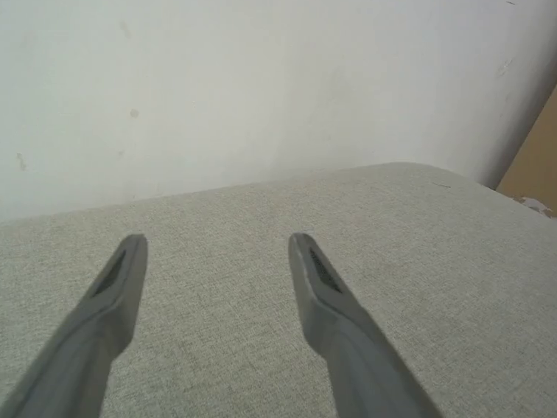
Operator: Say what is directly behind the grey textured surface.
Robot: A pale, slightly marked wall is behind the grey surface.
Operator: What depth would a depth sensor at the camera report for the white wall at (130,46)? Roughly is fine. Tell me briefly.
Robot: 14 in.
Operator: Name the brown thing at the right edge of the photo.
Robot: Possibly a cardboard box or panel.
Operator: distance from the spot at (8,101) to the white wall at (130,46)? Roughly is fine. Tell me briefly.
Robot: That's roughly 5 in.
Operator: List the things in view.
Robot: Two gripper fingers, a grey textured surface, a pale wall and a brown, cardboard-like object at the right edge.
